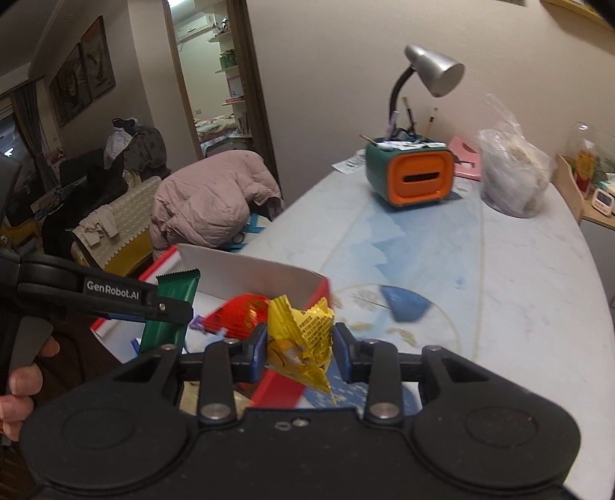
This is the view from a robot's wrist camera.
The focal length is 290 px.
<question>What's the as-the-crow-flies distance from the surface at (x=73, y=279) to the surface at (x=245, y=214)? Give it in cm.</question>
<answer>94.9 centimeters.</answer>
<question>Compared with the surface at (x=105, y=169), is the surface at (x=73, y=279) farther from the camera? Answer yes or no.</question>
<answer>No.</answer>
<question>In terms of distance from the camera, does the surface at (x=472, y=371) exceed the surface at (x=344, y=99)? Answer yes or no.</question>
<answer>No.</answer>
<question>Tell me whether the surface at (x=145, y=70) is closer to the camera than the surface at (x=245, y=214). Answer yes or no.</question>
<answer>No.</answer>
